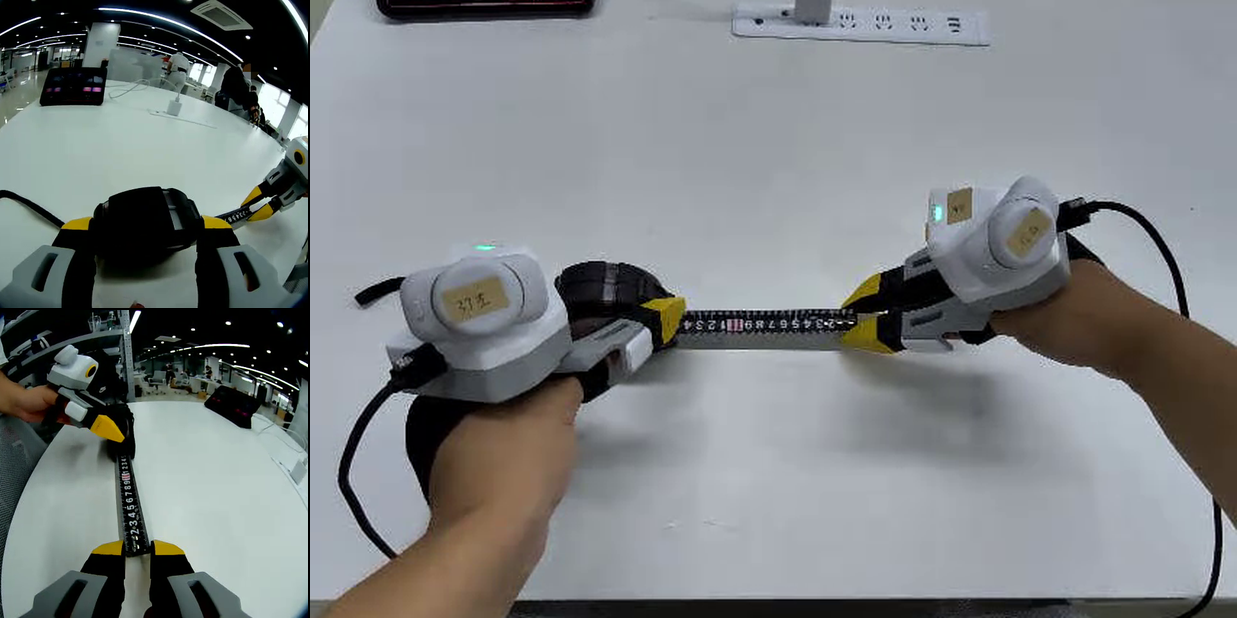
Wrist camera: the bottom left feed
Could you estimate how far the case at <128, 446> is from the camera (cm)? 21
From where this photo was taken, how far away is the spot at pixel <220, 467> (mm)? 217
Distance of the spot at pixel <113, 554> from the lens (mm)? 73
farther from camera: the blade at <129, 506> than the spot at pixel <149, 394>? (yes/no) no
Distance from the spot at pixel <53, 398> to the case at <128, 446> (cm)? 15
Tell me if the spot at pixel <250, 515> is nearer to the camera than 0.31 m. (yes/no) yes
